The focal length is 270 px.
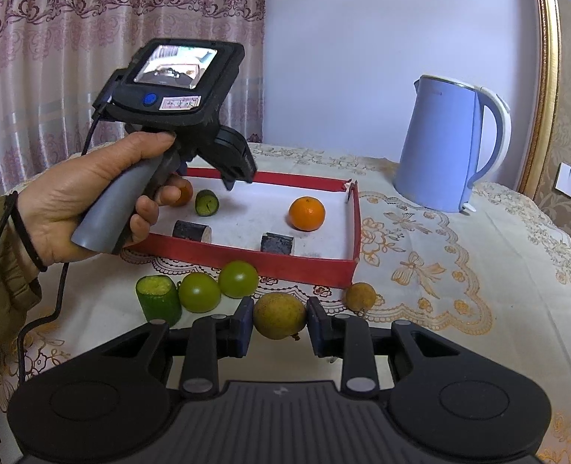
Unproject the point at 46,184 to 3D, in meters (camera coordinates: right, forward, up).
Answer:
(-0.151, 0.127, 0.031)

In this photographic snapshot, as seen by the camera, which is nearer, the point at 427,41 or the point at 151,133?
the point at 151,133

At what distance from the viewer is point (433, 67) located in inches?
31.98

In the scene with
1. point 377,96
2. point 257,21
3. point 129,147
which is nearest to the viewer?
point 129,147

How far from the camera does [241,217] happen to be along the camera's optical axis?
0.361m

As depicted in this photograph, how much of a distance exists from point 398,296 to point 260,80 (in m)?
1.342

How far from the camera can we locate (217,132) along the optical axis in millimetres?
219

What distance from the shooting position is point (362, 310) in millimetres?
228

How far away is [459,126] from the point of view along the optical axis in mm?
367

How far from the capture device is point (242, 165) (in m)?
0.258

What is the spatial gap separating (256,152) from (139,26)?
2.782 feet

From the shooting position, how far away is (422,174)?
0.433 metres

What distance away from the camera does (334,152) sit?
0.679m

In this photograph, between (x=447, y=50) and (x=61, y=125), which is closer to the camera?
(x=61, y=125)

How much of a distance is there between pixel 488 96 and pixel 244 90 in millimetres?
1209

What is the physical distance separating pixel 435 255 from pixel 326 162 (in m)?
0.346

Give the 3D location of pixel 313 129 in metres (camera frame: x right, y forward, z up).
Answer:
(0.133, 1.241, 0.480)

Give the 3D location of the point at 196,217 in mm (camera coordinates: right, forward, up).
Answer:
(-117, 357, 19)

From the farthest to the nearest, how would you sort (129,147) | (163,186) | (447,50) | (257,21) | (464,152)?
(257,21)
(447,50)
(464,152)
(163,186)
(129,147)

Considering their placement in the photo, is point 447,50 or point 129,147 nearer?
point 129,147

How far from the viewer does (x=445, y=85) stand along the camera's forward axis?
0.350 metres

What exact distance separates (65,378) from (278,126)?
4.653 ft

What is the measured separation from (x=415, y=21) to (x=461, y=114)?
0.748m
